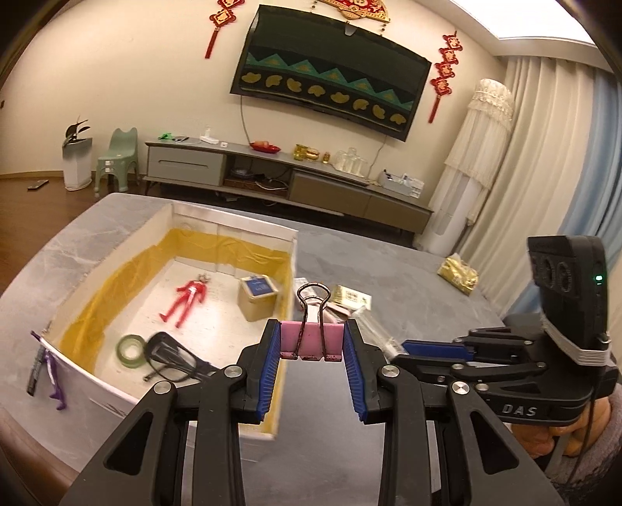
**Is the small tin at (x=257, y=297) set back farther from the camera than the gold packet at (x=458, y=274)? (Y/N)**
N

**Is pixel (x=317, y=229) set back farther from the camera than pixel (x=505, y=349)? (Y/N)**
Y

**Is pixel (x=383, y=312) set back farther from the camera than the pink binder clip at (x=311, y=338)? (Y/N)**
Y

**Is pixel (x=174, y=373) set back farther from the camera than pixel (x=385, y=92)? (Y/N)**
N

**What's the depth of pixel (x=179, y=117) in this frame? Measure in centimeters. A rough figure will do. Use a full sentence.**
The estimated depth of pixel (x=179, y=117) from the camera is 142 cm.

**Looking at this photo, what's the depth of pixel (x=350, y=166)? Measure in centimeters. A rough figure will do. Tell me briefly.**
Pixel (x=350, y=166) appears at a camera distance of 172 cm.

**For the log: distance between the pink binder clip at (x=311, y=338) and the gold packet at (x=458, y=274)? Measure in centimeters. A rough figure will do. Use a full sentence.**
The distance from the pink binder clip at (x=311, y=338) to the gold packet at (x=458, y=274) is 70 cm.

